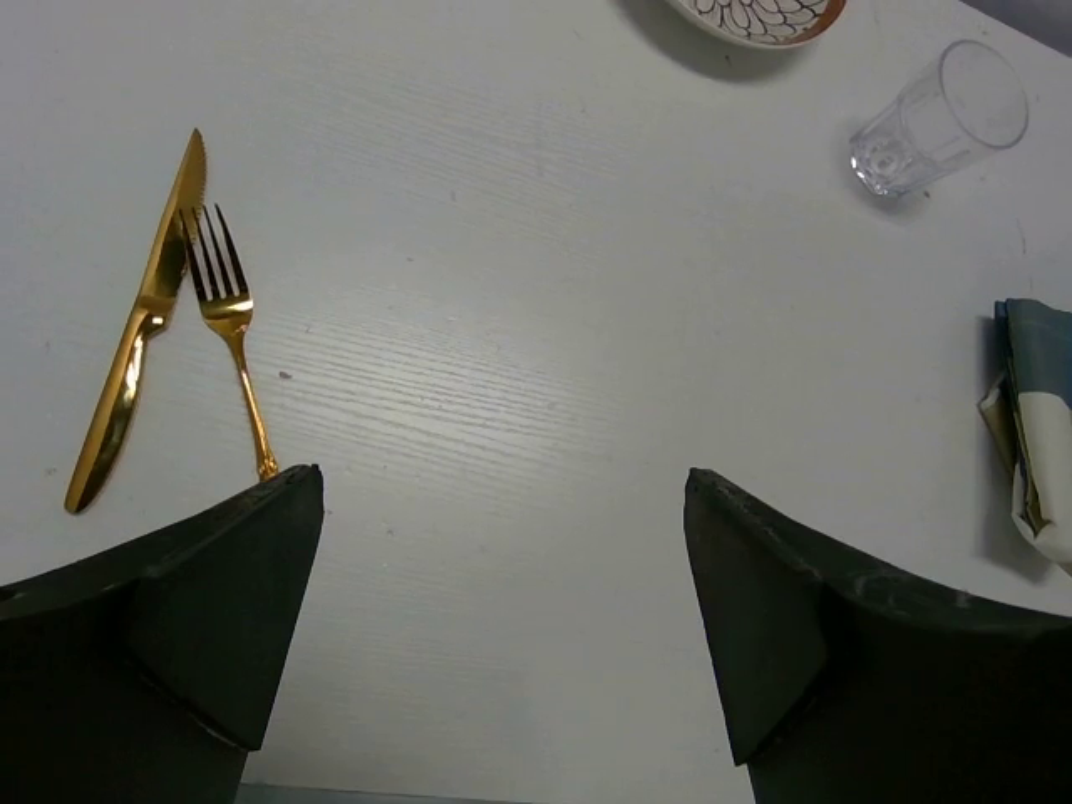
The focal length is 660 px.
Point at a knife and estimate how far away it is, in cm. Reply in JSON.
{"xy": [151, 317], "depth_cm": 34.5}
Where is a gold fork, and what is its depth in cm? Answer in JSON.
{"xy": [225, 300], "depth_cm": 35.8}
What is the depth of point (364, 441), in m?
0.37
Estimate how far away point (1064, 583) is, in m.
0.51
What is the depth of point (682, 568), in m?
0.41
